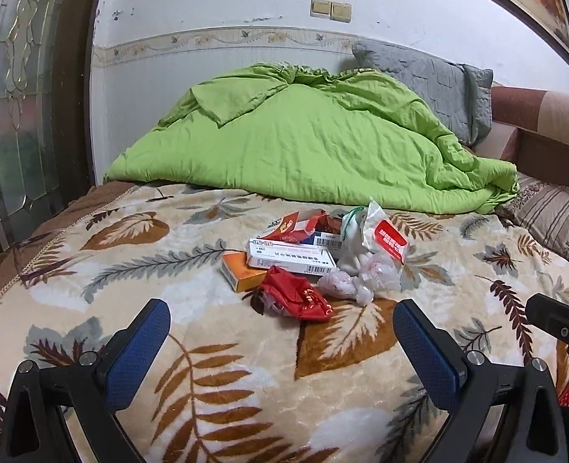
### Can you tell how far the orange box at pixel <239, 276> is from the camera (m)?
Approximately 0.301m.

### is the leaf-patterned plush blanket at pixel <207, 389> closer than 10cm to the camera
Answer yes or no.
No.

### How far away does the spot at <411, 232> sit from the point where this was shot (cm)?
Approximately 51.3cm.

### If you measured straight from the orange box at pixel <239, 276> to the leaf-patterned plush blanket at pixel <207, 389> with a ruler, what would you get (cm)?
Approximately 14.3cm.

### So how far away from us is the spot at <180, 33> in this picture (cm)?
Approximately 80.0cm.

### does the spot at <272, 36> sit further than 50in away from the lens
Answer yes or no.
No.

